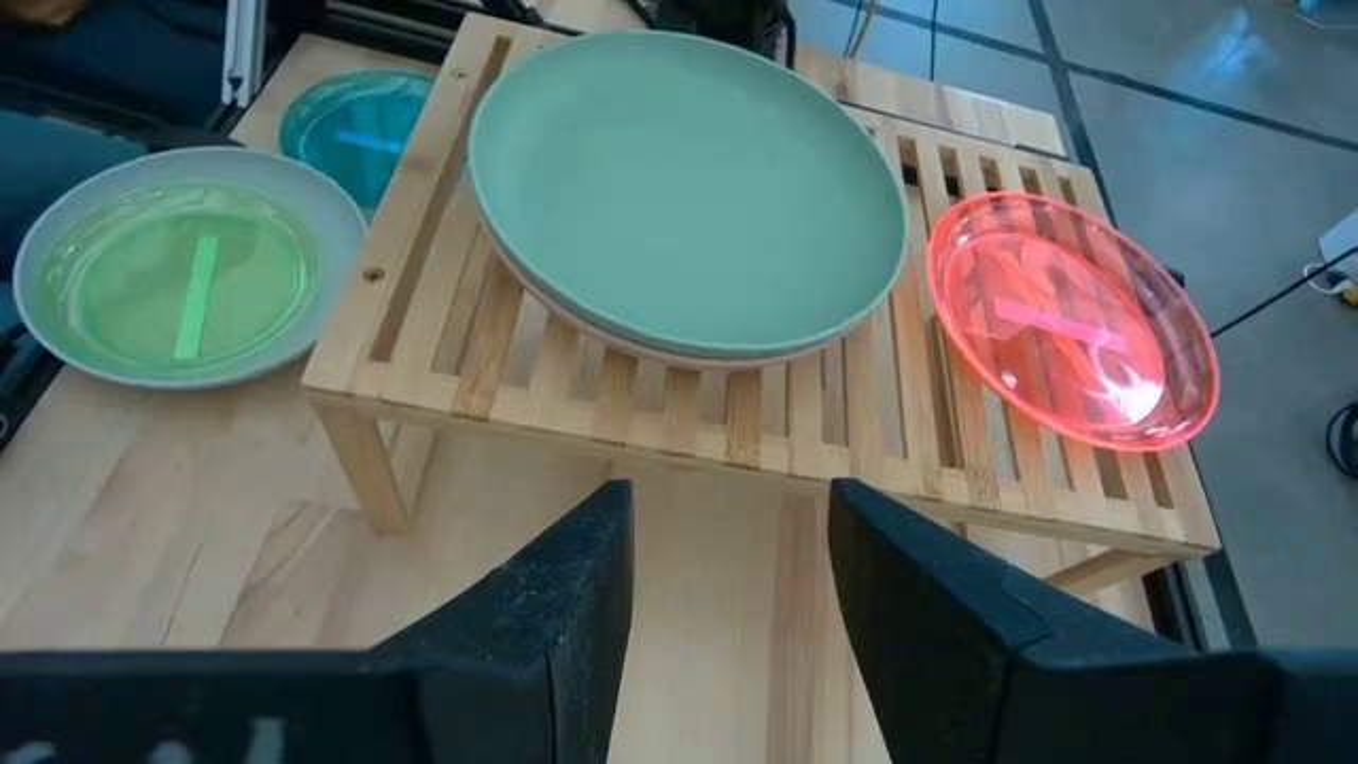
What's the spatial distance between the small red plate located at (1072, 321) and the large mint-green plate located at (686, 183) (m)? Digits only.
Answer: 0.21
Say which is nearer to the lens: the small red plate located at (1072, 321) or the large mint-green plate located at (686, 183).
Answer: large mint-green plate
Looking at the picture, what's the actual width of the large mint-green plate located at (686, 183) (m)? Digits only.
Answer: 0.16
